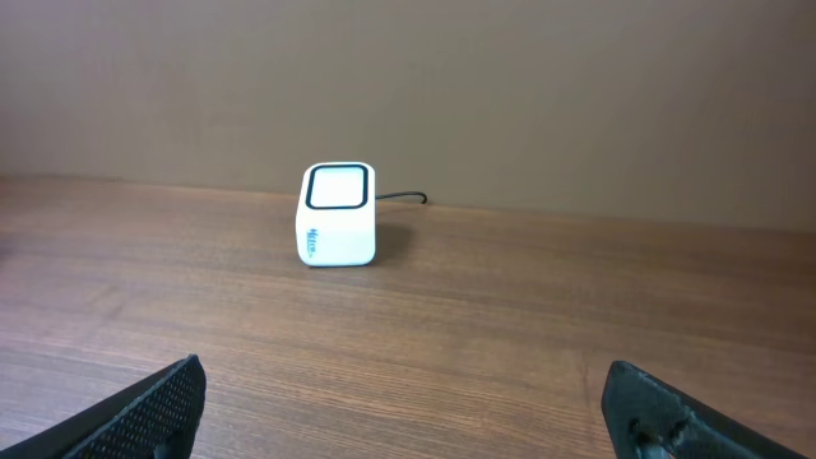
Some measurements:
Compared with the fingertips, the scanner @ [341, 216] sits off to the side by 2.8 in to the left.
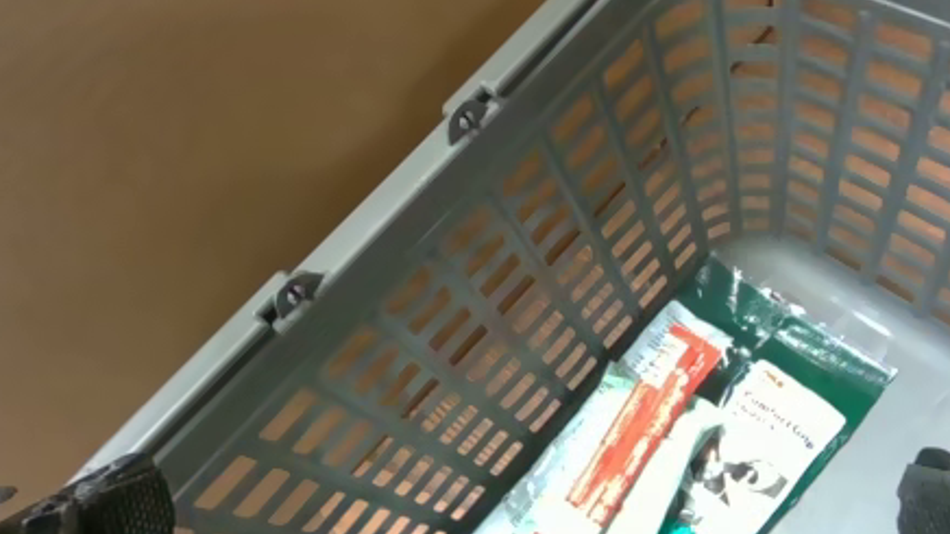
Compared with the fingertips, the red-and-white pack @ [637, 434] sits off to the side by 2.2 in to the right.
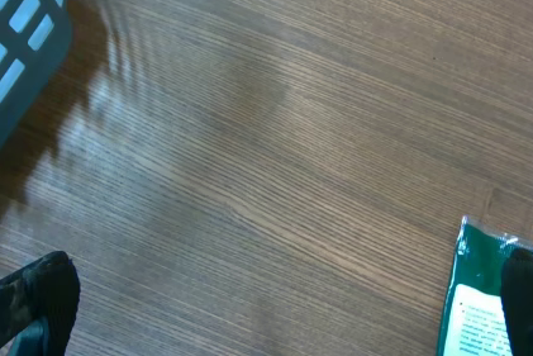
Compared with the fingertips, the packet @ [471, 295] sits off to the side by 4.6 in to the right.
